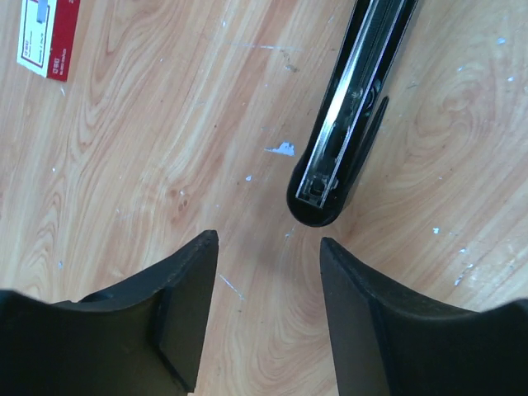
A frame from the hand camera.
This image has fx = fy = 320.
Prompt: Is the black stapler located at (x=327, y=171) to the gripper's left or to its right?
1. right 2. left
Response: 1

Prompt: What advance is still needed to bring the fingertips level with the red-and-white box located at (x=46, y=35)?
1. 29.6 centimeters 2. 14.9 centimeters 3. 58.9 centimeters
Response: 2

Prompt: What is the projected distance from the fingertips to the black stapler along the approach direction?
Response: 2.2 centimeters

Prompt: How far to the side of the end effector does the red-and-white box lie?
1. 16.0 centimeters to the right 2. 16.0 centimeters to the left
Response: 2

